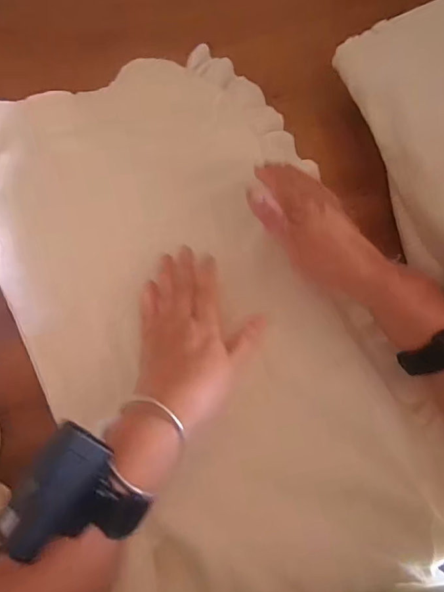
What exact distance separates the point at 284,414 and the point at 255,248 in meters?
0.15

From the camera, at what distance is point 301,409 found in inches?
13.64

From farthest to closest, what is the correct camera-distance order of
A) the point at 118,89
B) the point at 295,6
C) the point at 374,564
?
the point at 295,6, the point at 118,89, the point at 374,564

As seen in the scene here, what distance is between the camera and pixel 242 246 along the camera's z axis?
389 millimetres

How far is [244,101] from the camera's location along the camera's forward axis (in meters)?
0.46

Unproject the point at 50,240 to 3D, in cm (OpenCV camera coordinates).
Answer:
(-15.0, -4.8, 39.2)

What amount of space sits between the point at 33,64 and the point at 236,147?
0.31 metres

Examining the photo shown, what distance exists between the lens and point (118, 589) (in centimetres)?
29.0

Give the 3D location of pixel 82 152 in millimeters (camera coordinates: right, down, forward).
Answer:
(-128, -134, 415)

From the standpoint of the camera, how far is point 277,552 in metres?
0.31

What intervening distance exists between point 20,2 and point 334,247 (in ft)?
1.67

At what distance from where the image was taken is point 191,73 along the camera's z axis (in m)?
0.47

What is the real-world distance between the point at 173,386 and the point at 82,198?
199mm

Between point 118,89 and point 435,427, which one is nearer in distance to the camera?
point 435,427

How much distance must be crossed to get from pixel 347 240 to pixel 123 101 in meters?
0.28

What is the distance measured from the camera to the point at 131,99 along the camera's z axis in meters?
0.44

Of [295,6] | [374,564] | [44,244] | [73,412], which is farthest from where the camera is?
[295,6]

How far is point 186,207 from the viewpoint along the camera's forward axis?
1.328 ft

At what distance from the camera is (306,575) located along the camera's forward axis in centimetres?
29.8

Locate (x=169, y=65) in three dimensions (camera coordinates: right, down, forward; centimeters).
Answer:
(-5.3, -24.7, 47.2)

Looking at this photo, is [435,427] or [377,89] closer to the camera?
[435,427]

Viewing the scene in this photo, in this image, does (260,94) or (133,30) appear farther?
(133,30)

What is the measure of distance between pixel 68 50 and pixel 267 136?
12.36 inches
